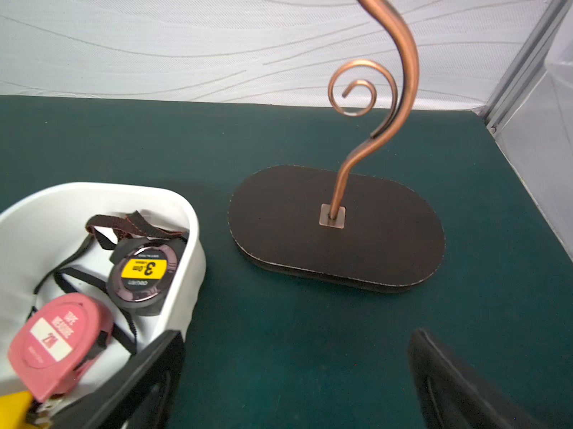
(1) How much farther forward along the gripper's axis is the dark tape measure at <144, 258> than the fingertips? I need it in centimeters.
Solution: 11.0 centimeters.
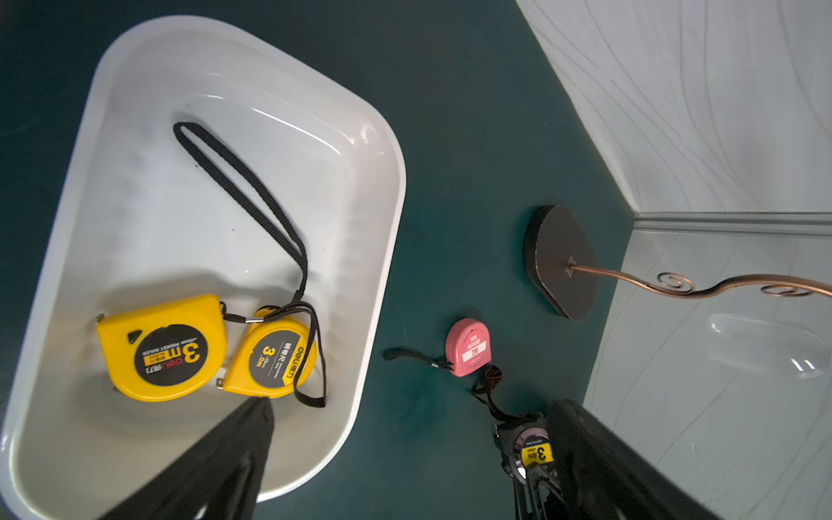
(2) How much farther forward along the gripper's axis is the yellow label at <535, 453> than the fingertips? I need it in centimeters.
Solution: 12.4 centimeters.
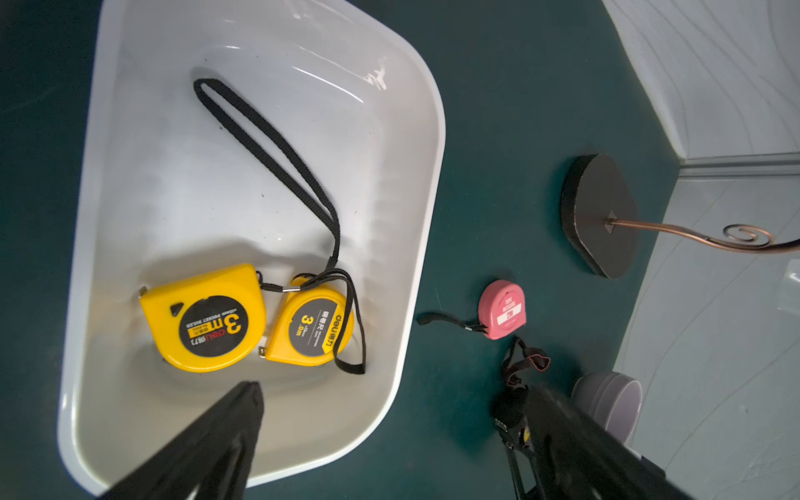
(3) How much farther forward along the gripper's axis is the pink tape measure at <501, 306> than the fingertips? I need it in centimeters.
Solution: 17.8 centimeters.
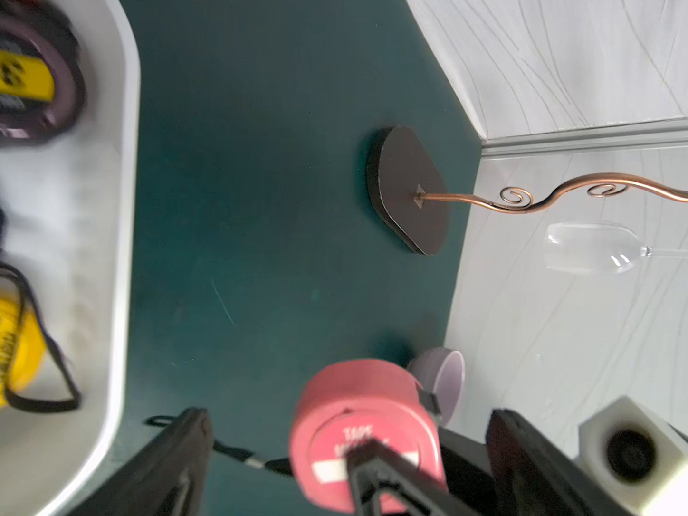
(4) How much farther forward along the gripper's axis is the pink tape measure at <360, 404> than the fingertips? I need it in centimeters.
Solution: 1.4 centimeters.
